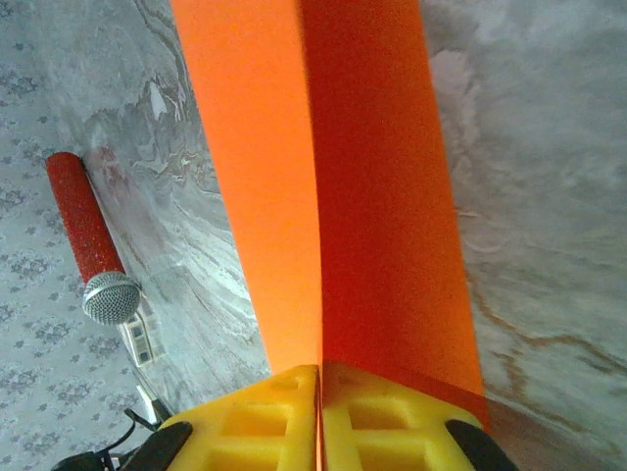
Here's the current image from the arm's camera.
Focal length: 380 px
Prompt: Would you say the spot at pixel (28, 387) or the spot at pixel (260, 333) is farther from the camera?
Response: The spot at pixel (28, 387) is the more distant one.

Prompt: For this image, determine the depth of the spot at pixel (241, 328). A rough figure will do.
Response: Depth: 19 centimeters.

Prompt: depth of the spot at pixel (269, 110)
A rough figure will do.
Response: Approximately 11 centimeters.

